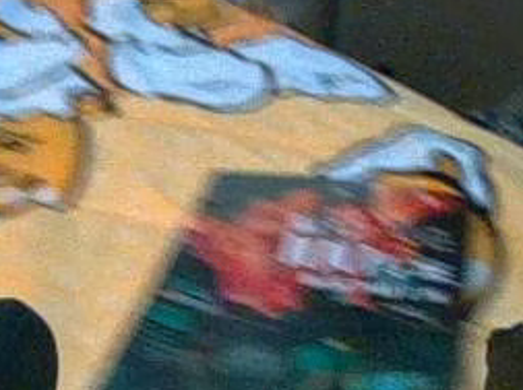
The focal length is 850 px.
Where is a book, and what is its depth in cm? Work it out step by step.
Pixel: (290, 353)
Edges: (155, 289), (456, 355)
Span in the image = sqrt((456 - 155)^2 + (355 - 289)^2) = 308 px
Real span: about 12.8 cm
Depth = focal length * real span / span in the image = 850 * 12.8 / 308 = 35.3 cm
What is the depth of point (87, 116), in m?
0.524
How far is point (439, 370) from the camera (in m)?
0.325
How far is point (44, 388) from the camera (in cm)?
10.0
